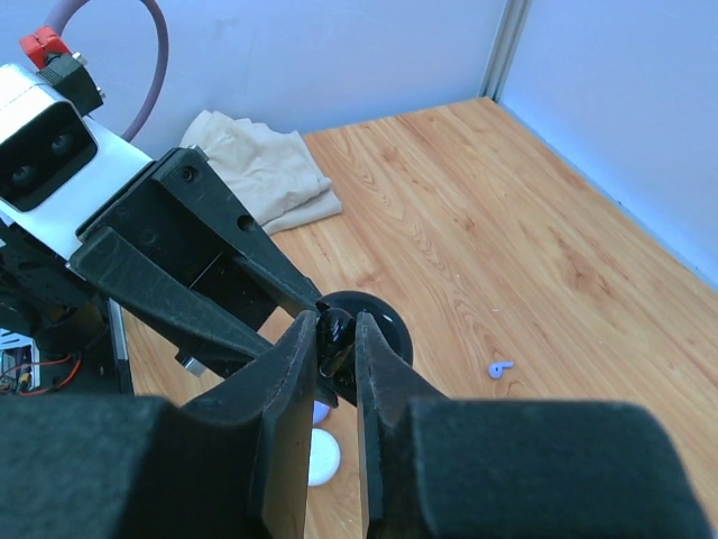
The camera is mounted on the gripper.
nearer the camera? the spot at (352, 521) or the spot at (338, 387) the spot at (338, 387)
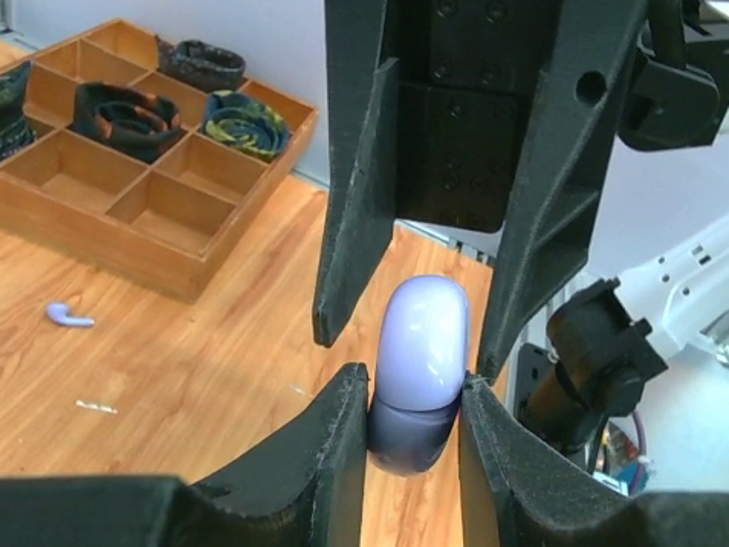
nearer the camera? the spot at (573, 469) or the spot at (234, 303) the spot at (573, 469)
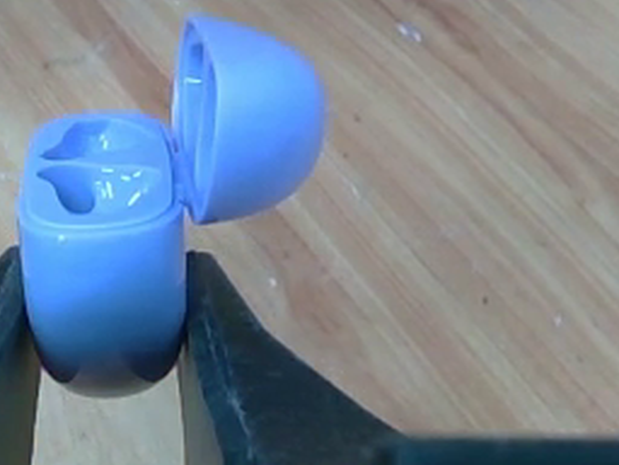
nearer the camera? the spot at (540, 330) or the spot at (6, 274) the spot at (6, 274)
